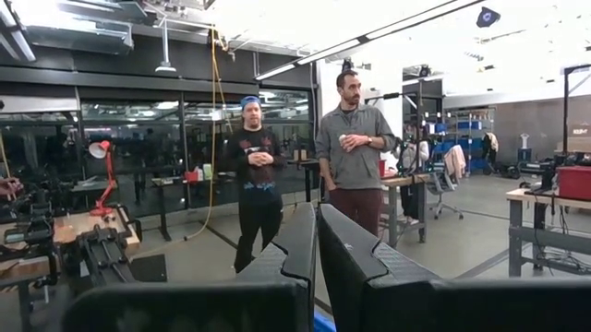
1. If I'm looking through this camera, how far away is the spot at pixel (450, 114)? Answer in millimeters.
That's 5957 mm.
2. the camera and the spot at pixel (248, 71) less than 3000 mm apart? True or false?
false
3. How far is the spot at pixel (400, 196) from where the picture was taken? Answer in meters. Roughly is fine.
Depth: 3.87 m.
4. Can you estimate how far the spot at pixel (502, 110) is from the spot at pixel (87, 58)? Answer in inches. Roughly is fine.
Around 279 in.
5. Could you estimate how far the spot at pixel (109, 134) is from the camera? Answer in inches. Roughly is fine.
183 in or so.
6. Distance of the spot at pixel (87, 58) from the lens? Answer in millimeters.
The camera is 4477 mm from the spot at pixel (87, 58).
